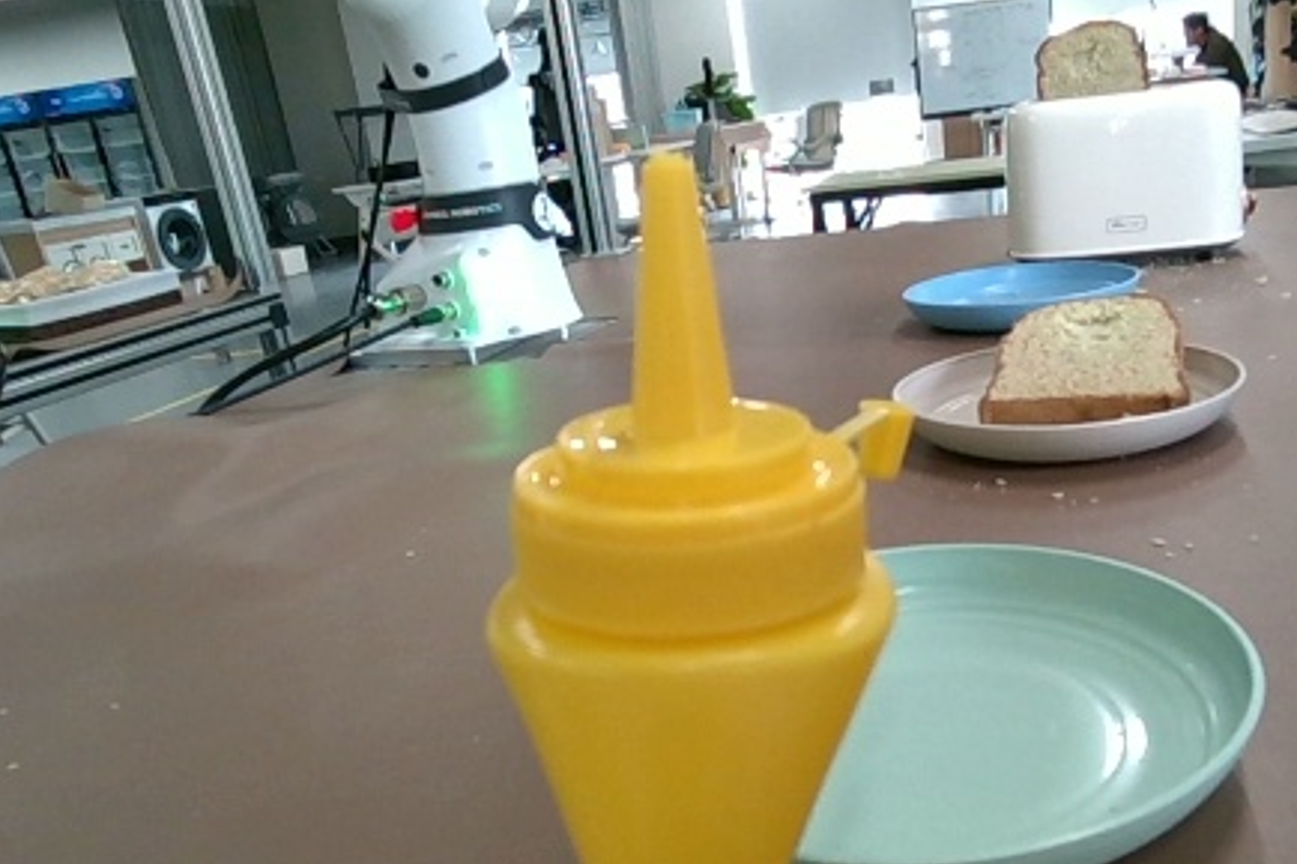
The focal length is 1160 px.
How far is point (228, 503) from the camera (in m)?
0.72
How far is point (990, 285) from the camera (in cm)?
104.0
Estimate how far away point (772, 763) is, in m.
0.11
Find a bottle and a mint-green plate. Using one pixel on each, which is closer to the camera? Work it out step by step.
Bottle: at (691, 617), depth ≈ 10.9 cm
Mint-green plate: at (1059, 701), depth ≈ 37.3 cm
Comparison: 10.9 < 37.3
Answer: bottle
